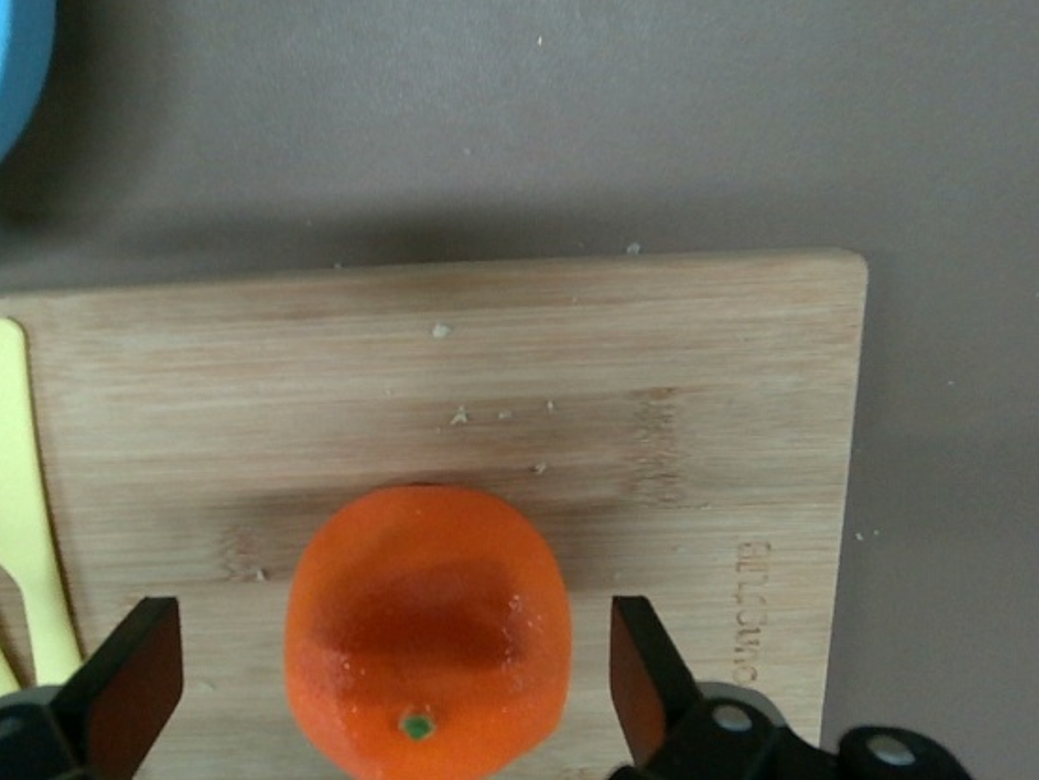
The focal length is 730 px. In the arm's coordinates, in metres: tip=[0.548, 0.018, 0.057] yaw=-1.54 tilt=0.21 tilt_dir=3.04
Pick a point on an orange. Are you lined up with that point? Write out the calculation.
Orange: pixel (427, 639)
Where the gripper would land: (398, 612)
Error right in the picture: about 0.007 m
Error up in the picture: about -0.004 m
Picture right, in the arm's axes = (cos(yaw), sin(yaw)) = (cos(-1.54), sin(-1.54)) = (0.031, -1.000)
Picture up, in the arm's axes = (-sin(yaw), cos(yaw)) = (1.000, 0.031)
Move = error right * picture right + error up * picture up = 0.007 * (0.031, -1.000) + (-0.004) * (1.000, 0.031) = (-0.004, -0.007) m
Target = tip + move = (0.548, 0.018) + (-0.004, -0.007) = (0.544, 0.011) m
Length of the move = sqrt((-0.004)^2 + (-0.007)^2) = 0.008 m
Lined up (within 0.02 m)? 0.008 < 0.02, so yes
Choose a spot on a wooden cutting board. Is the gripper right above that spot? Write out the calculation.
Wooden cutting board: pixel (656, 405)
Where the gripper would land: (398, 612)
Error right in the picture: about 0.069 m
Error up in the picture: about 0.029 m
Picture right, in the arm's axes = (cos(yaw), sin(yaw)) = (cos(-1.54), sin(-1.54)) = (0.031, -1.000)
Picture up, in the arm's axes = (-sin(yaw), cos(yaw)) = (1.000, 0.031)
Move = error right * picture right + error up * picture up = 0.069 * (0.031, -1.000) + 0.029 * (1.000, 0.031) = (0.031, -0.068) m
Target = tip + move = (0.548, 0.018) + (0.031, -0.068) = (0.579, -0.050) m
Length of the move = sqrt(0.031^2 + (-0.068)^2) = 0.075 m
Lined up (within 0.02 m)? 0.075 >= 0.02, so no
